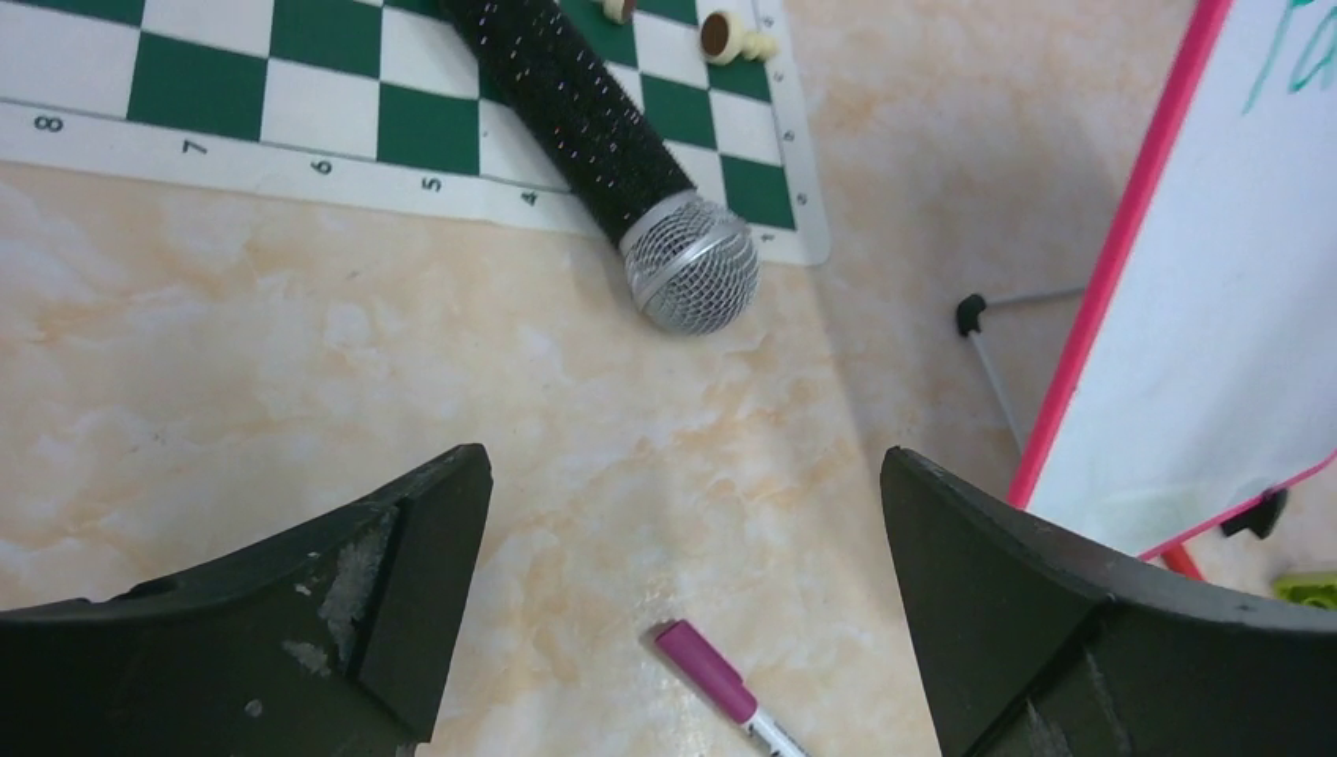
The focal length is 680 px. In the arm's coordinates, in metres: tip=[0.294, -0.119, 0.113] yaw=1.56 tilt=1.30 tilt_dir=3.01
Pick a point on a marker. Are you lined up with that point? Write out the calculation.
Marker: pixel (680, 639)
Going straight down, the gripper lands at: (560, 540)
Gap right in the image ≈ 0.042 m
Gap up in the image ≈ -0.032 m
Image right, in the arm's axes = (cos(yaw), sin(yaw)) = (cos(1.56), sin(1.56)) = (0.011, 1.000)
Image up, in the arm's axes = (-sin(yaw), cos(yaw)) = (-1.000, 0.011)
Move = gap right · image right + gap up · image up = 0.042 · (0.011, 1.000) + (-0.032) · (-1.000, 0.011) = (0.032, 0.042) m
New position = tip + move = (0.294, -0.119) + (0.032, 0.042) = (0.326, -0.077) m
Length of the move = √(0.032² + 0.042²) = 0.053 m
Lined up (within 0.02 m)? 0.053 ≥ 0.02, so no
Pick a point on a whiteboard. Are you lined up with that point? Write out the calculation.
Whiteboard: pixel (1186, 421)
Going straight down, the gripper lands at: (560, 540)
Gap right in the image ≈ 0.230 m
Gap up in the image ≈ 0.049 m
Image right, in the arm's axes = (cos(yaw), sin(yaw)) = (cos(1.56), sin(1.56)) = (0.011, 1.000)
Image up, in the arm's axes = (-sin(yaw), cos(yaw)) = (-1.000, 0.011)
Move = gap right · image right + gap up · image up = 0.230 · (0.011, 1.000) + 0.049 · (-1.000, 0.011) = (-0.046, 0.231) m
New position = tip + move = (0.294, -0.119) + (-0.046, 0.231) = (0.248, 0.112) m
Length of the move = √((-0.046)² + 0.231²) = 0.236 m
Lined up (within 0.02 m)? 0.236 ≥ 0.02, so no
